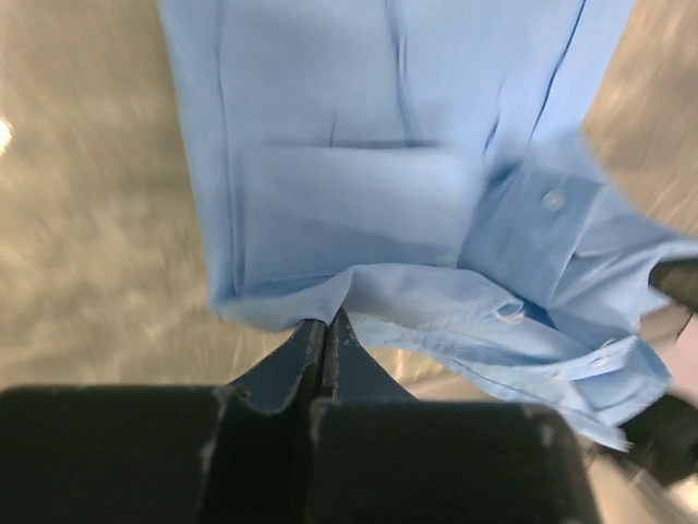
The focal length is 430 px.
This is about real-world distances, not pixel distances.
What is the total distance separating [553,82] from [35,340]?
30.8 cm

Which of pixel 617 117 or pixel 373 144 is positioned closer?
pixel 373 144

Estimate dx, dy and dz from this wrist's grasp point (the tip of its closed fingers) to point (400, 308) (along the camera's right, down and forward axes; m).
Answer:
(0.028, 0.000, 0.026)

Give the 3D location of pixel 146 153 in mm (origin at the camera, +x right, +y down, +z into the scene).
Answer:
(-84, -47, 178)

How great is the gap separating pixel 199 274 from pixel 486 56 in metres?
0.188

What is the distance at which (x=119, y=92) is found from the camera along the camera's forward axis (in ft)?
0.533

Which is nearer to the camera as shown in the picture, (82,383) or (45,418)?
(45,418)

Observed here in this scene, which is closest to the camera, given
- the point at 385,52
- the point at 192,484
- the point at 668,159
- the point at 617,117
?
the point at 192,484

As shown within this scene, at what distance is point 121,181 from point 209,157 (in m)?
0.038

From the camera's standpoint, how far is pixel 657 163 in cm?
37.3

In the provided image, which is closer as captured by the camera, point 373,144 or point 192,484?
point 192,484

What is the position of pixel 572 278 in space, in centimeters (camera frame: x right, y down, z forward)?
(10.8, 0.7, 20.4)

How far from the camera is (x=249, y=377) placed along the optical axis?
0.282 ft

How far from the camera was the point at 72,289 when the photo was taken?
19.3 centimetres

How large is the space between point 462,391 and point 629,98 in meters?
0.283

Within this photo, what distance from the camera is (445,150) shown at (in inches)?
9.36

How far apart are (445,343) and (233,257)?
4.17 inches

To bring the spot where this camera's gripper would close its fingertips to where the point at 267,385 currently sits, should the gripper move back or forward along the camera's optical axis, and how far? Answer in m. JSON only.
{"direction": "back", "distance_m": 0.069}

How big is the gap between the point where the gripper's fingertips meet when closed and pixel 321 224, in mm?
76

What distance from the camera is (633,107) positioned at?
12.45 inches

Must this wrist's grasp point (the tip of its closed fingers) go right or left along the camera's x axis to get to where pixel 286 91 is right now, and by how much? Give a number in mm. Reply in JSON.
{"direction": "left", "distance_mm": 21}

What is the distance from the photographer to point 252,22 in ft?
0.545

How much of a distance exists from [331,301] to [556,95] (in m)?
0.207

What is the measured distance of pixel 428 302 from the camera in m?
0.179

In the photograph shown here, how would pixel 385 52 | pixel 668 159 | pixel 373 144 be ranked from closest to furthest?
pixel 385 52
pixel 373 144
pixel 668 159

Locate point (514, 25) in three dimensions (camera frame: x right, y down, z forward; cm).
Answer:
(8.6, -12.4, 21.8)

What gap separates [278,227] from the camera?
0.206 m
